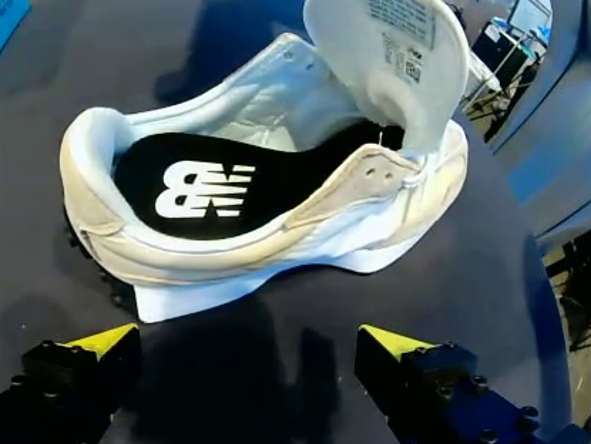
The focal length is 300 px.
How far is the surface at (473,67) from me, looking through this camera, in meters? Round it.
about 1.64 meters

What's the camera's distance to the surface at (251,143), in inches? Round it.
about 6 inches

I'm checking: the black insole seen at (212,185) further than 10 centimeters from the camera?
yes

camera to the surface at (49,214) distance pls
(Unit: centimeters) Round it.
about 17 centimeters

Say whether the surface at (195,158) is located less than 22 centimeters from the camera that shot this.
yes

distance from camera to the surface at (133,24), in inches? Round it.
about 12 inches

